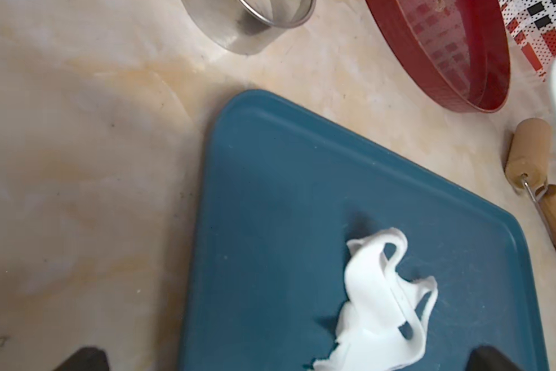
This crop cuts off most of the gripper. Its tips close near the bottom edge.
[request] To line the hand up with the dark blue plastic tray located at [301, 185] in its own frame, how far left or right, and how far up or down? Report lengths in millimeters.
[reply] You'd move 10 mm to the right and 21 mm down.
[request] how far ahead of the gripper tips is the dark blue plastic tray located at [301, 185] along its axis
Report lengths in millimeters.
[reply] Something like 118 mm.
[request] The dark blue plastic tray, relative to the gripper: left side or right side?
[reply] Going by the photo, right.
